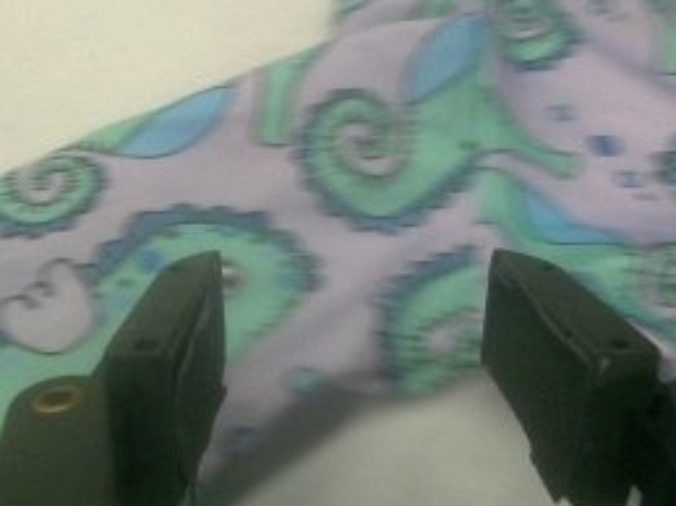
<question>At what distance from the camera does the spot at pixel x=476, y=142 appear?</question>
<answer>17.6 centimetres</answer>
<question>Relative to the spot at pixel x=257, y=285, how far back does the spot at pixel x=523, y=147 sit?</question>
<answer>3.2 centimetres</answer>
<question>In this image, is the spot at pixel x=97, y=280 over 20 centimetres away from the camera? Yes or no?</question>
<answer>no</answer>
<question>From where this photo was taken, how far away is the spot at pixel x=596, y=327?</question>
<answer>7.8 centimetres</answer>
